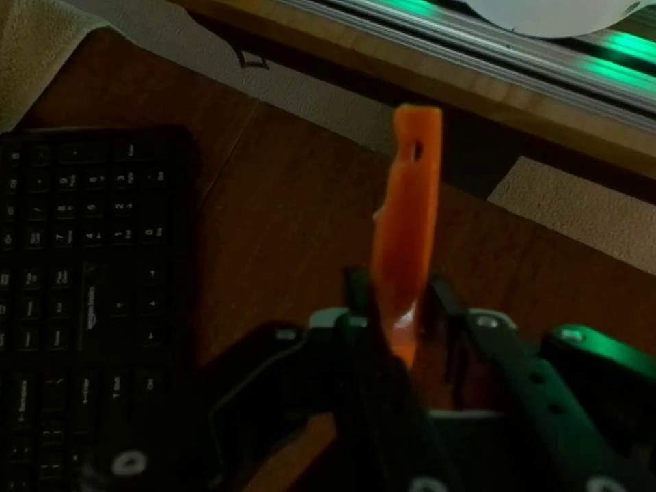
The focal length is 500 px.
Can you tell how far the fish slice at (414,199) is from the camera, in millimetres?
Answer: Approximately 153 millimetres
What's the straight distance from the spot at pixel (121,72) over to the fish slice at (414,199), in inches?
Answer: Approximately 11.6 inches
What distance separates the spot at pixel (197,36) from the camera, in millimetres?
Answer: Approximately 1194 millimetres
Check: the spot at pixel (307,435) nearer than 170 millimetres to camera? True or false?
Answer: False
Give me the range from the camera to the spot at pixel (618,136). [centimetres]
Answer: Approximately 36.0 centimetres
